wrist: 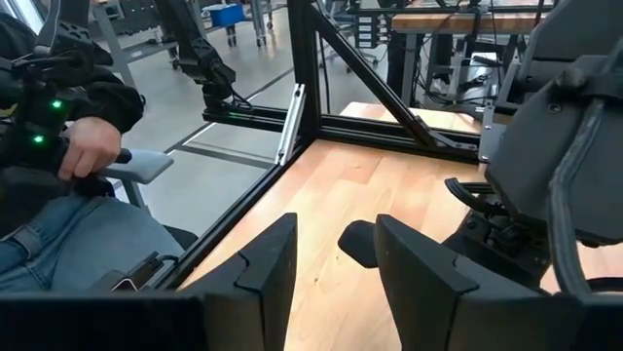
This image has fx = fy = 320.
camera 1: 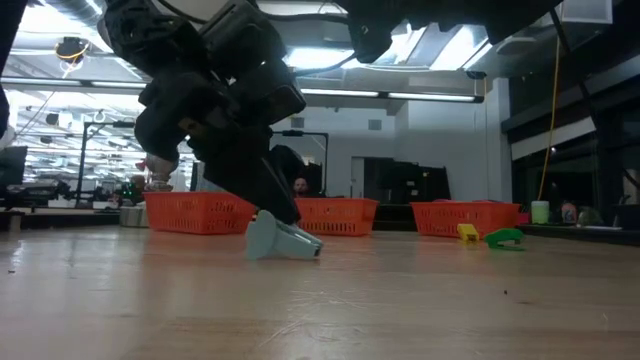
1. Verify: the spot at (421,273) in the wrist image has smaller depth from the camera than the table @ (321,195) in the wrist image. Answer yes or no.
Yes
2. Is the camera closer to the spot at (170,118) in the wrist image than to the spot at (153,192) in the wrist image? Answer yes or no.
No
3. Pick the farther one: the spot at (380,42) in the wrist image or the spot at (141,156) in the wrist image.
My answer is the spot at (380,42) in the wrist image.
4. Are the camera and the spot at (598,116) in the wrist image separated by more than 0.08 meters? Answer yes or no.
Yes
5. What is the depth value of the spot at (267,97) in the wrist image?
I'd say 3.02 meters.
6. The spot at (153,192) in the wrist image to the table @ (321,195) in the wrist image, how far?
Around 1.79 meters, point to point.
